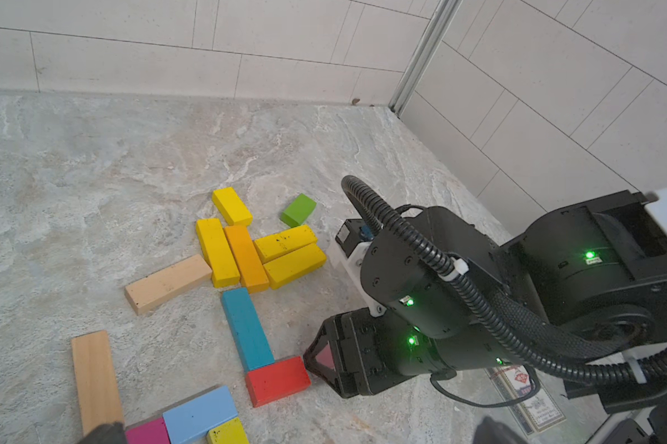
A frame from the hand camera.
the loose yellow blocks near [216, 253] depth along approach from the jaw tips: 32.1 centimetres
the loose yellow blocks near [216, 253] offset left or right of the jaws: 10.2 centimetres left
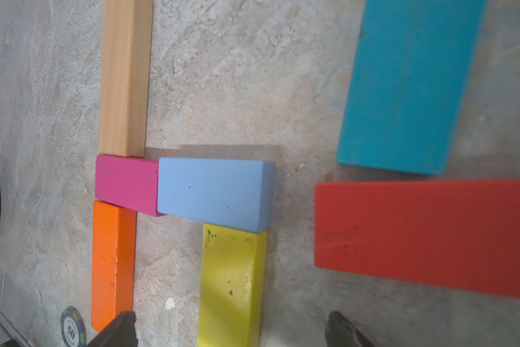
the light blue block near [213, 193] depth along approach from the jaw tips: 3.2 centimetres
the plain wood block near [124, 70] offset left or right of the jaws: 6.4 centimetres left
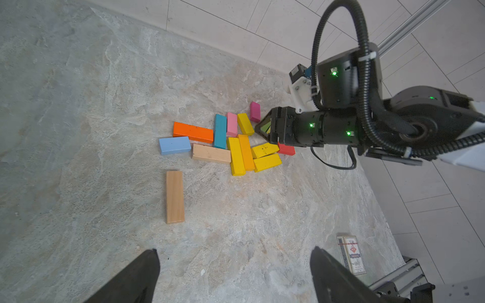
the lone wooden block near [175, 197] depth along approach from the jaw tips: 17.7 centimetres
the lone wooden block near [175, 197] offset left or right of the jaws: 10.6 centimetres left
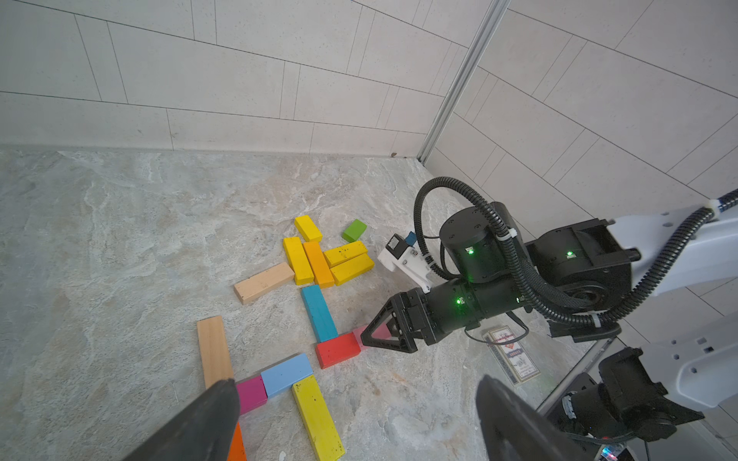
the light blue block near [285, 375] depth along approach from the jaw tips: 15.3 centimetres
the long yellow block near [317, 418] offset left or right of the jaws: 4.8 centimetres left
